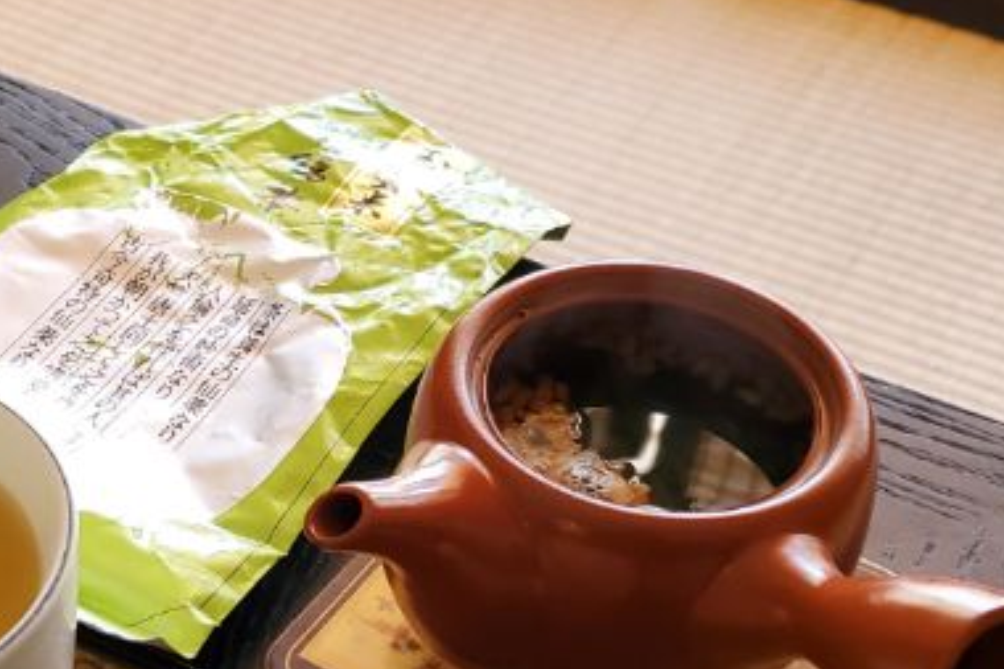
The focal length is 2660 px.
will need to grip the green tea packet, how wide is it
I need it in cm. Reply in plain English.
11.7 centimetres or so.
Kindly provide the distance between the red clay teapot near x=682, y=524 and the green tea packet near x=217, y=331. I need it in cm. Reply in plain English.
Around 16.3 centimetres, point to point.
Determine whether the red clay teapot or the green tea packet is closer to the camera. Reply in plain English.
Should be the red clay teapot.
